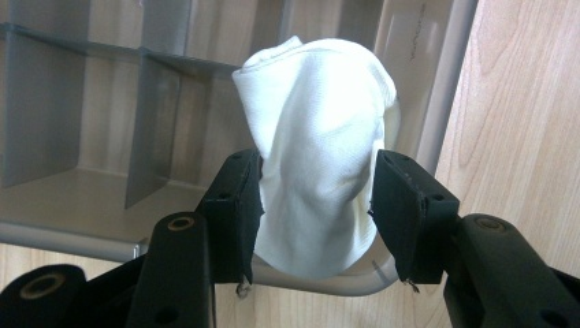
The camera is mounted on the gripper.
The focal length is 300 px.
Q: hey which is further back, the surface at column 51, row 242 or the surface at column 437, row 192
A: surface at column 51, row 242
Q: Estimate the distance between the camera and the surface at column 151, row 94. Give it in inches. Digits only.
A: 5.8
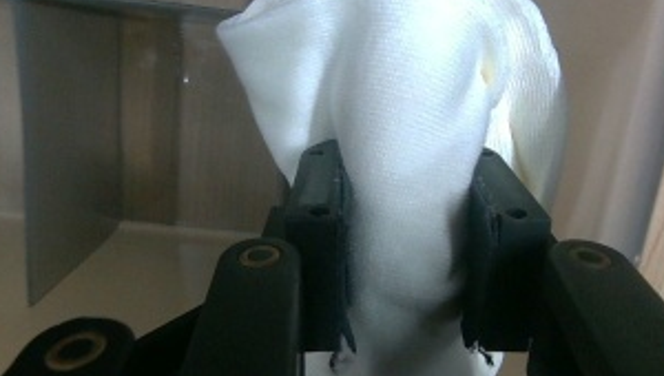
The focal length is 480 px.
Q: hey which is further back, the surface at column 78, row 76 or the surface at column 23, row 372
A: surface at column 78, row 76
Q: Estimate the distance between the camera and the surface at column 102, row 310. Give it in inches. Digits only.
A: 4.9
